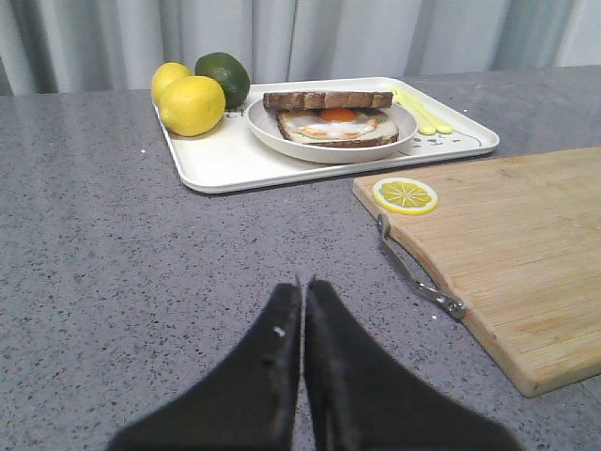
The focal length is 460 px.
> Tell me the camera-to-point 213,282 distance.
33.1cm.
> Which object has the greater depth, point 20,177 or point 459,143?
Point 459,143.
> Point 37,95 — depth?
62.4cm.
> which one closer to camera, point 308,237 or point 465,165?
Point 308,237.
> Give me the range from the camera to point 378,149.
47.3cm.
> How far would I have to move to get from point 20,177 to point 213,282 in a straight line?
24.8cm.
